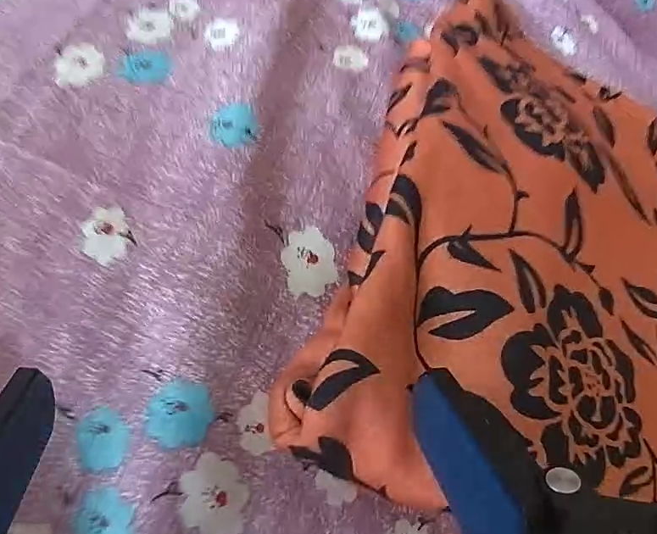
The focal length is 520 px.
The bedspread at (x=18, y=159) — depth? Answer in a sentence. Answer: I'd say 161mm.
Could you check which is nearer to the camera, point (x=36, y=435) or point (x=411, y=519)? Answer in a sentence. Answer: That's point (x=36, y=435).
Camera distance of point (x=106, y=373)? Tell me briefly. Answer: Roughly 140mm.
Please tell me the depth of point (x=446, y=298) as seen from the camera. Tell me briefly. Answer: 157mm.
